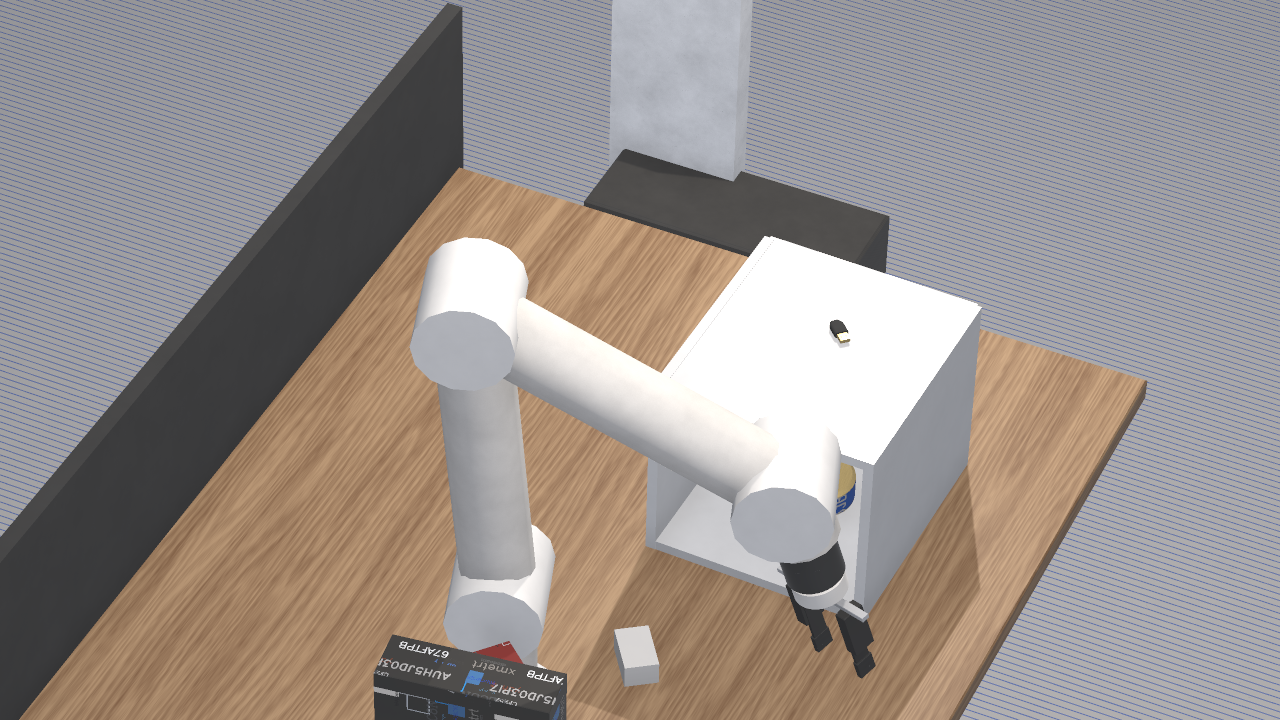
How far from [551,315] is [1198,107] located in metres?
2.91

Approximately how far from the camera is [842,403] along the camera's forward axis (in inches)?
195.76

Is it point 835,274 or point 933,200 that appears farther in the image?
point 933,200

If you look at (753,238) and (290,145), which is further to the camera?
(290,145)

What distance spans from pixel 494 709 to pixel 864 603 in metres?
0.63

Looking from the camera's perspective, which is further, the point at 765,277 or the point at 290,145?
the point at 290,145

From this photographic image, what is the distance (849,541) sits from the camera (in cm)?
513.5

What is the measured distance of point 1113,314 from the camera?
6.89 meters

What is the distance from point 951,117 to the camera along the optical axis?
7.25 m

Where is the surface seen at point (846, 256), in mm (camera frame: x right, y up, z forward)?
(273, 137, 6032)

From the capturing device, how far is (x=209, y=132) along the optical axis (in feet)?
23.57

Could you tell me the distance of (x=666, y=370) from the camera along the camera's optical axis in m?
5.01

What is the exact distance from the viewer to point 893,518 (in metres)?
5.04

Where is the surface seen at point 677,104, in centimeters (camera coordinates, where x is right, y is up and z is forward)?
(5.0, 34.1, 610.5)

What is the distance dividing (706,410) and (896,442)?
41.7 centimetres

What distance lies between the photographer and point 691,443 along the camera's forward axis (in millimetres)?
4580

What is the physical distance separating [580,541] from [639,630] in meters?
0.18
